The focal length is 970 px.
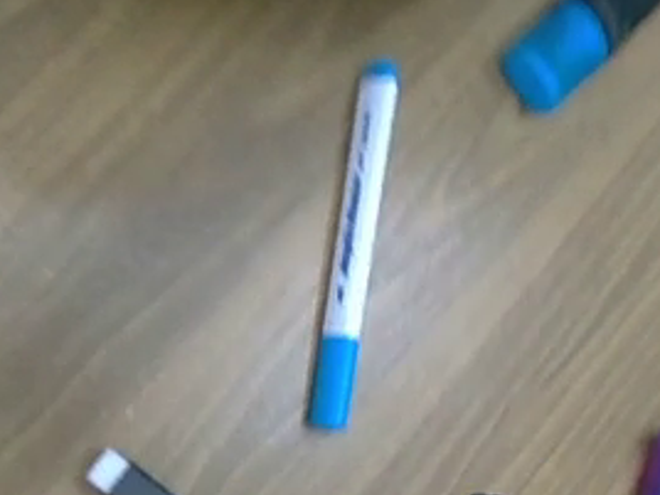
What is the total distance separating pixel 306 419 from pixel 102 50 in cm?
13.3

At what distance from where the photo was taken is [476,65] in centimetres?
36.1

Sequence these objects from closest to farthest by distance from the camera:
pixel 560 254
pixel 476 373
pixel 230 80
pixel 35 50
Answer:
1. pixel 35 50
2. pixel 230 80
3. pixel 476 373
4. pixel 560 254

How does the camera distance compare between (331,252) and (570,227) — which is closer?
(331,252)

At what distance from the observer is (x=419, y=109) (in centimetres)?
34.9

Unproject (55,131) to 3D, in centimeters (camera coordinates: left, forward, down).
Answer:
(8.3, 29.3, -3.5)

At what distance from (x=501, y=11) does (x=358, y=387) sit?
0.482 feet

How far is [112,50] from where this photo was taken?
30.5 cm

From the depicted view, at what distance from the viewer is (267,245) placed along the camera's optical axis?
31.7 centimetres

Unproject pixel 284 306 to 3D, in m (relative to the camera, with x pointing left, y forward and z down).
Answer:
(0.015, 0.316, 0.019)

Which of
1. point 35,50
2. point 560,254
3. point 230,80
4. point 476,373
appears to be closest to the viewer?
point 35,50

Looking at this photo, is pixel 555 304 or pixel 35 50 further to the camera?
pixel 555 304

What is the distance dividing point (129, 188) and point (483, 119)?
5.22 inches

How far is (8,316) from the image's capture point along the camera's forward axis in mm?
278

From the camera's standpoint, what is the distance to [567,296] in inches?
14.32

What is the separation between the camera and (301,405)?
1.028ft

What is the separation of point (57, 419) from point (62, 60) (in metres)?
0.109

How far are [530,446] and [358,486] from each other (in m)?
0.070

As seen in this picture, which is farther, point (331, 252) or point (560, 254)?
point (560, 254)

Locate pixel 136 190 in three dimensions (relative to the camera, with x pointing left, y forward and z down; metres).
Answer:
(0.060, 0.301, -0.017)

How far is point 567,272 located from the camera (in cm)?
36.5

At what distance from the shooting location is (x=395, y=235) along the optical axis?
1.107 ft
